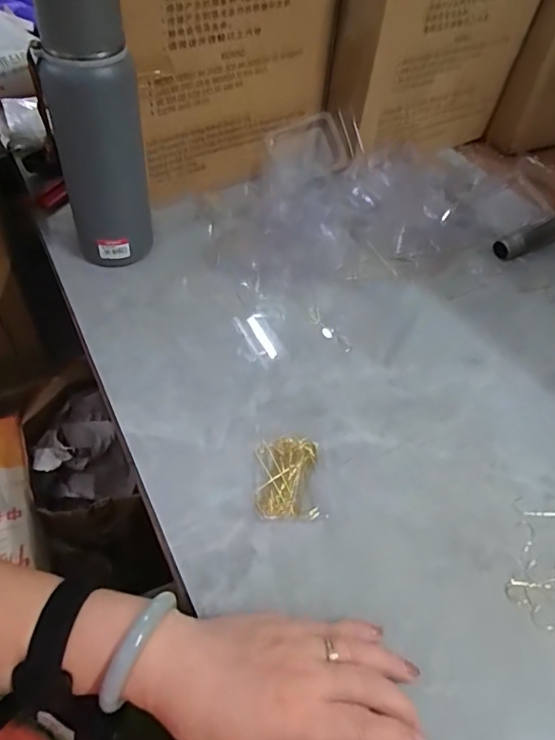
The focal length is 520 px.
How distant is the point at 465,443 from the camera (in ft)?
1.543

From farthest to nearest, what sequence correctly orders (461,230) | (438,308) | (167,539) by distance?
(461,230), (438,308), (167,539)

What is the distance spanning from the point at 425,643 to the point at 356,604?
4.9 centimetres

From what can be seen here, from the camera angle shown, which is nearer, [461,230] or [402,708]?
[402,708]

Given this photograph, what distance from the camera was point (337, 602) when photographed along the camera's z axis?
1.260 feet

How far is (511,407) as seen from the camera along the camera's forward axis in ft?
1.630

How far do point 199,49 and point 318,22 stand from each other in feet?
0.535

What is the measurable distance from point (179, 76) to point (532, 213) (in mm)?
456

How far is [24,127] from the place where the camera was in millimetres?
684

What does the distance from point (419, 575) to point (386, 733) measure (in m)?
0.109

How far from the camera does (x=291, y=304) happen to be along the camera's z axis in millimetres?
562

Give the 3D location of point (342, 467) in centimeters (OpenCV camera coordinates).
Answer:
(5.3, 7.9, 44.8)

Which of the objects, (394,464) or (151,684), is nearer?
(151,684)

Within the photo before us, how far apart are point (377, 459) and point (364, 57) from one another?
1.522 feet

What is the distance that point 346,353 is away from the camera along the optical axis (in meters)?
0.529

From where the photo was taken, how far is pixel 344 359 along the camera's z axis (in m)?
0.524

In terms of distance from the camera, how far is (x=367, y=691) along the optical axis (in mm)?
325

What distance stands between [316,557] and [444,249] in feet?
1.302

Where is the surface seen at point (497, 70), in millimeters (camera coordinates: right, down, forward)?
(309, -421, 715)

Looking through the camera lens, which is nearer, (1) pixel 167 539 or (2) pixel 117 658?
(2) pixel 117 658

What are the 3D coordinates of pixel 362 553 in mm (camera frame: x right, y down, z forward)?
(62, 132, 406)

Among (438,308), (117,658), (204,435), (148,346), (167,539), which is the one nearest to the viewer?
(117,658)

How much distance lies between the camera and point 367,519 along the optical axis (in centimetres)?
42.1
